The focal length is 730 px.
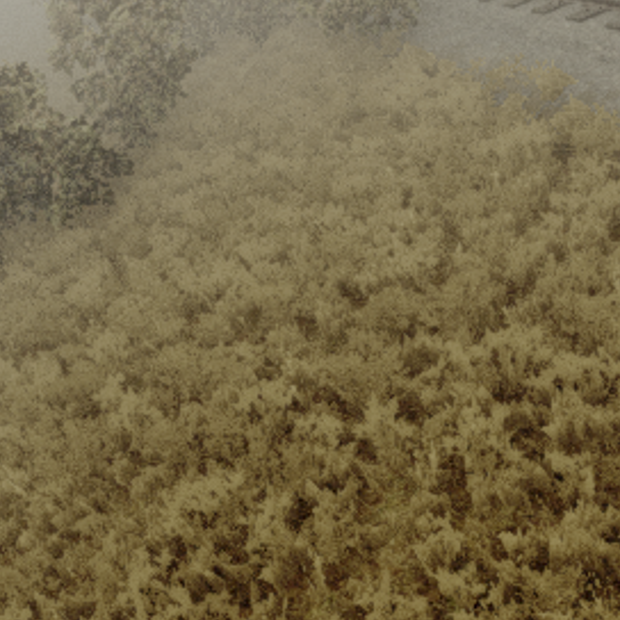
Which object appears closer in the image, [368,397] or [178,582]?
[178,582]

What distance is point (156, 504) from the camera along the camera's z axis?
6.92 meters

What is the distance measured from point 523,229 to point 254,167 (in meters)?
5.33

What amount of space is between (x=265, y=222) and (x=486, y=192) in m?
3.05

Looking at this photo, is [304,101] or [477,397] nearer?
[477,397]

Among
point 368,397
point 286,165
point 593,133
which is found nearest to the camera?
point 368,397

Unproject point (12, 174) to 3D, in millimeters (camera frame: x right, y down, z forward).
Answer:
(-5436, -2464, 12599)

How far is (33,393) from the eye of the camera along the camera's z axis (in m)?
8.62

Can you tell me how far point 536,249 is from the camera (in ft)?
26.9

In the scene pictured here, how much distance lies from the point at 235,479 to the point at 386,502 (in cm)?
131

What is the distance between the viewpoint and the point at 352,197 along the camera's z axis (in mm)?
10709

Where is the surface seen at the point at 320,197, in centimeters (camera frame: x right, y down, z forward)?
(9, -173, 1134)

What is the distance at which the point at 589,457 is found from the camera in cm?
596

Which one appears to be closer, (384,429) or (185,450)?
(384,429)

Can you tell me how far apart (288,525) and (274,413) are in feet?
4.36

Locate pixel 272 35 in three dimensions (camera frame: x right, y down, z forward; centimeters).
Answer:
(-110, -727, 1936)

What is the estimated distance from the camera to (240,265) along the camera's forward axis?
33.0 feet

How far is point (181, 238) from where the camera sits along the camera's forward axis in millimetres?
11390

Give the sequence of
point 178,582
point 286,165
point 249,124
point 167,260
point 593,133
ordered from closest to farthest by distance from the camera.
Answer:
point 178,582 → point 593,133 → point 167,260 → point 286,165 → point 249,124

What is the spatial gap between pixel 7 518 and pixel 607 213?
7.44 m

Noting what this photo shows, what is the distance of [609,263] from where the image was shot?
7903mm

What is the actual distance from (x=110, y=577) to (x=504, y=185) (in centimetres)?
656

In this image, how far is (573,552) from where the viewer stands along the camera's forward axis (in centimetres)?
531
